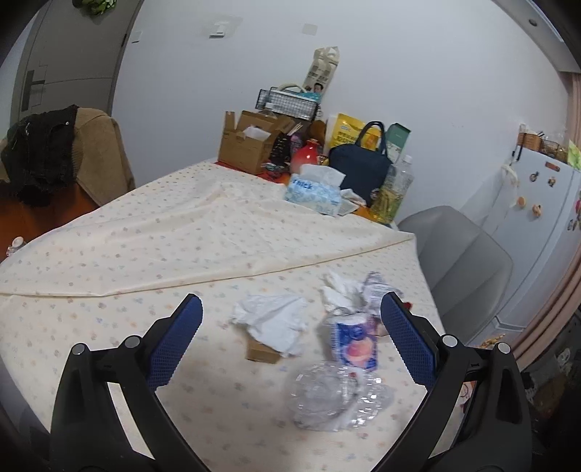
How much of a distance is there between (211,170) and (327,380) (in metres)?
0.59

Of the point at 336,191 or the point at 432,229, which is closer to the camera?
the point at 336,191

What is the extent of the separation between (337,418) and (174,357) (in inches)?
6.50

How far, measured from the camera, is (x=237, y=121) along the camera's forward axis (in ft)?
2.25

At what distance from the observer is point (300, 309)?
9.15 inches

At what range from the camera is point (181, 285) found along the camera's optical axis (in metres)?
0.25

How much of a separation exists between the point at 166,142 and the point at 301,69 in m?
0.87

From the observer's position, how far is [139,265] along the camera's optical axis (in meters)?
0.24

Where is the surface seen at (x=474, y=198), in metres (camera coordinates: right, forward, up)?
(1.024, 0.923, 0.193)

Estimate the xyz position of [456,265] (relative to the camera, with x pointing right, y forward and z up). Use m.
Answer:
(0.546, 0.582, -0.109)

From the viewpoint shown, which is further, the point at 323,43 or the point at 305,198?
the point at 323,43

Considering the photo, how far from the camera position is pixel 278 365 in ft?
0.66

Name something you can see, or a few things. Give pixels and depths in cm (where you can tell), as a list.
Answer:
- tissue box (313, 191): 53.2 cm
- cloth-covered worktop (152, 254): 26.8 cm
- crushed clear plastic bottle (335, 393)
- crumpled white tissue (270, 321): 20.9 cm

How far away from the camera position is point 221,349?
0.20 metres

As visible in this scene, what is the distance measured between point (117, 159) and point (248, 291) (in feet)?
1.63

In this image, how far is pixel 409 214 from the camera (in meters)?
1.07

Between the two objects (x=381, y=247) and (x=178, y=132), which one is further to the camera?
(x=178, y=132)

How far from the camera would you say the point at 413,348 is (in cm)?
7.0
